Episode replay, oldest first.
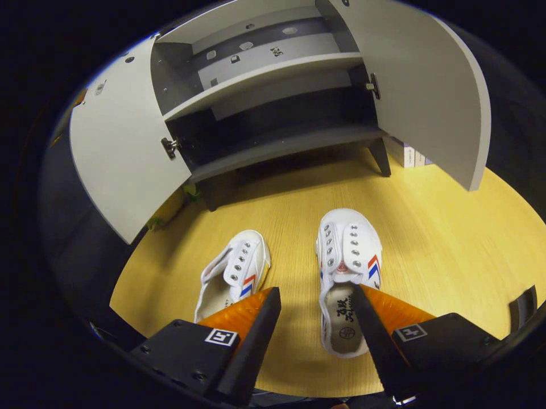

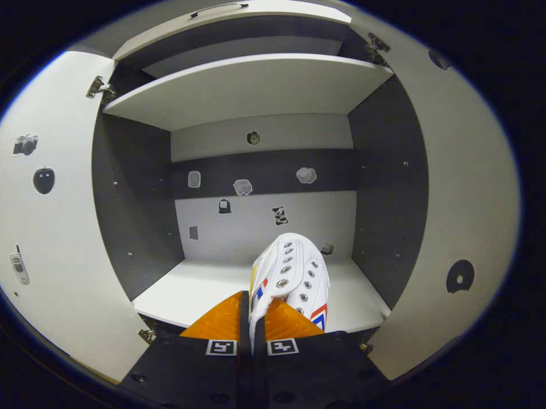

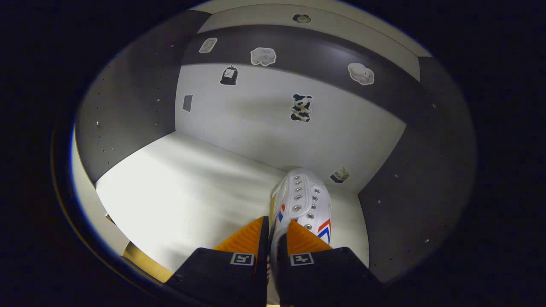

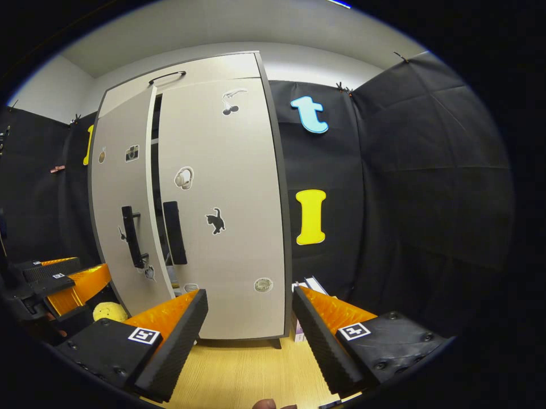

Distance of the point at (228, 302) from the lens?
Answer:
approx. 36.5 cm
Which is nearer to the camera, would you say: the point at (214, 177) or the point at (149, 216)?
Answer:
the point at (149, 216)
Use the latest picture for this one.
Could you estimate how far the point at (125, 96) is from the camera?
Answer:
approx. 30.5 cm
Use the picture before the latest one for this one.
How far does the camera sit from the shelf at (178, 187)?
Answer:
approx. 17.1 cm
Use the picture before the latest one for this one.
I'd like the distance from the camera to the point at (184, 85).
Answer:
approx. 22.1 cm
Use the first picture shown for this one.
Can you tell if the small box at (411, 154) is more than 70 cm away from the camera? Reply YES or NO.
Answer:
NO
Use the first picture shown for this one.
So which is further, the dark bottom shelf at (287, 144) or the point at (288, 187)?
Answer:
the point at (288, 187)
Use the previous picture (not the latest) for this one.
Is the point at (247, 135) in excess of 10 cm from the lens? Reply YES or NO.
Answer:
YES
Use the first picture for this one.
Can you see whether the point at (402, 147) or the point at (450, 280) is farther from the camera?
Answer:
the point at (402, 147)
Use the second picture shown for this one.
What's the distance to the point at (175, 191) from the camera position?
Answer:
approx. 46.8 cm
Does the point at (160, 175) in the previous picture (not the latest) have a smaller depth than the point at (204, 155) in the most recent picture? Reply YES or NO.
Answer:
YES
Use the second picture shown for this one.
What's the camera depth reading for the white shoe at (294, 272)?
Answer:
approx. 13.5 cm
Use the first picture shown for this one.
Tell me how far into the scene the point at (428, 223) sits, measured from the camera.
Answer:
approx. 22.0 cm
